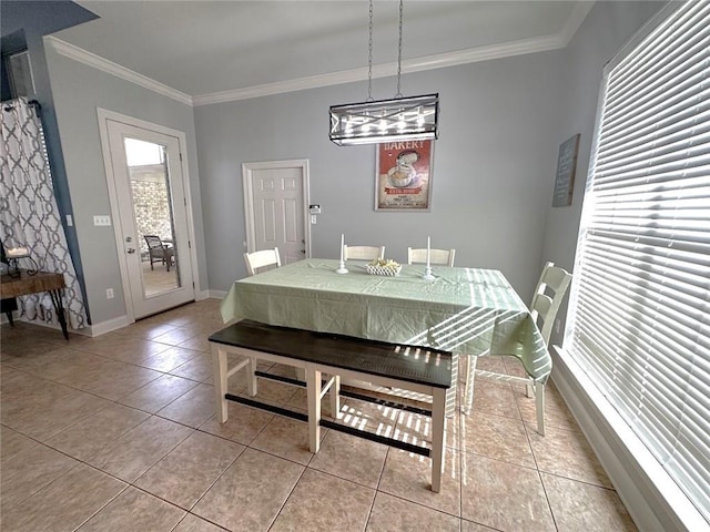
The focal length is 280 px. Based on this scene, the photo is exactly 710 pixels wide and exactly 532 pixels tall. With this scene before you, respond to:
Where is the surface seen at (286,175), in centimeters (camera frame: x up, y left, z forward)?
(118, 89, 370)

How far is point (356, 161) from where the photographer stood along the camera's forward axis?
10.9 ft

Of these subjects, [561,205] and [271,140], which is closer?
[561,205]

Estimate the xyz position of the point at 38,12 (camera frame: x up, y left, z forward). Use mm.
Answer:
(2074, 2592, 2316)

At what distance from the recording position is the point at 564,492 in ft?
4.42

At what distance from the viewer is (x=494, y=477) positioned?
143cm

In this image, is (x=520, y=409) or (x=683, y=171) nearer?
(x=683, y=171)

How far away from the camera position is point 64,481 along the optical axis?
140 centimetres

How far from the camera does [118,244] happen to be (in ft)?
10.5

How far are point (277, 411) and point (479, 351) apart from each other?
3.71ft

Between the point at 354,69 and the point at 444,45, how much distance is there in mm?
948

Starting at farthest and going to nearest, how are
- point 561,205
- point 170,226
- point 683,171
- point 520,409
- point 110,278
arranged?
point 170,226, point 110,278, point 561,205, point 520,409, point 683,171

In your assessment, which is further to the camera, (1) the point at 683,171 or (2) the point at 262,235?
(2) the point at 262,235

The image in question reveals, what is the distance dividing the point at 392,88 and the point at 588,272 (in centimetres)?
259

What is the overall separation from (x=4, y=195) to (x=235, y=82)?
2.73 m

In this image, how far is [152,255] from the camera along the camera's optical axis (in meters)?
3.63

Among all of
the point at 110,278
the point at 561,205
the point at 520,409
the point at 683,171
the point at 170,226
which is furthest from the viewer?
the point at 170,226

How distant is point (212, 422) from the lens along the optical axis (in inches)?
70.5

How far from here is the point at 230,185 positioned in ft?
13.1

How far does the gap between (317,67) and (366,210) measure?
5.30 feet

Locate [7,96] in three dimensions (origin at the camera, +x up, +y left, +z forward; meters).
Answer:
(1.77, 3.64, 2.96)

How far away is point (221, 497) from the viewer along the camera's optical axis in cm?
133

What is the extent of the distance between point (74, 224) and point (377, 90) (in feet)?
11.2
